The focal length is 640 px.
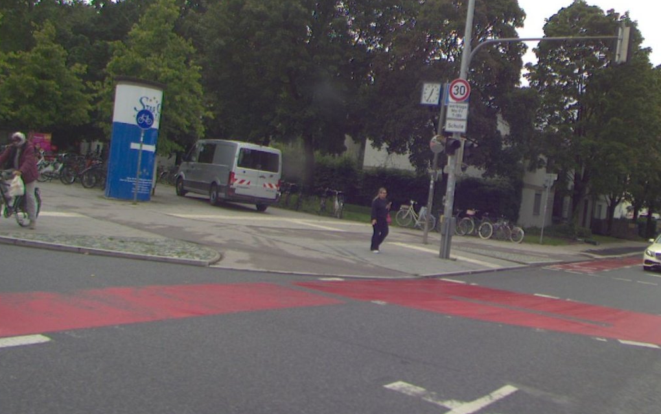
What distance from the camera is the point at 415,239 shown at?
21.4 m

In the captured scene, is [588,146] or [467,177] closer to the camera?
[588,146]

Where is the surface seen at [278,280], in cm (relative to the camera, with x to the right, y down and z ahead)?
(-79, 112, 1049)

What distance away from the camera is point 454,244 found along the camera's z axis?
2142 centimetres

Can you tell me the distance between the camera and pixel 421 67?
28.7 m

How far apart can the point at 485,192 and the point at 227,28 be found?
52.3ft

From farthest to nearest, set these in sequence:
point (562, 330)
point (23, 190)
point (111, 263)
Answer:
point (23, 190) → point (111, 263) → point (562, 330)

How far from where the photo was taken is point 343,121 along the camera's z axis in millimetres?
32873

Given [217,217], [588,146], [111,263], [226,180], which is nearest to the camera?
[111,263]

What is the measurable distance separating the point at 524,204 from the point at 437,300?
3104 cm

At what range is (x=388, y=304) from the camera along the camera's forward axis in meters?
9.07

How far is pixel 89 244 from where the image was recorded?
11.7m

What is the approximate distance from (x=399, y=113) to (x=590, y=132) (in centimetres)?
1153

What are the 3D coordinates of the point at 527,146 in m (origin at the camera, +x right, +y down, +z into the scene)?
(11.04, -3.28, 34.60)

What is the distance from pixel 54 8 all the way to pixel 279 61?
21.2 metres

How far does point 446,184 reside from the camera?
32915 millimetres

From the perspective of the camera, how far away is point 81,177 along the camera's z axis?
26.5 metres

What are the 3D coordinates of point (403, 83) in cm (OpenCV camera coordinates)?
(346, -556, 2969)

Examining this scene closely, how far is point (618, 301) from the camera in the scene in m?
12.1

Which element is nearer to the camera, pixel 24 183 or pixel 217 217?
pixel 24 183

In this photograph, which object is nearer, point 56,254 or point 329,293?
point 329,293

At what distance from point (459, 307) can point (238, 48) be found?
2762cm

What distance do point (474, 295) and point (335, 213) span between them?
1644 cm
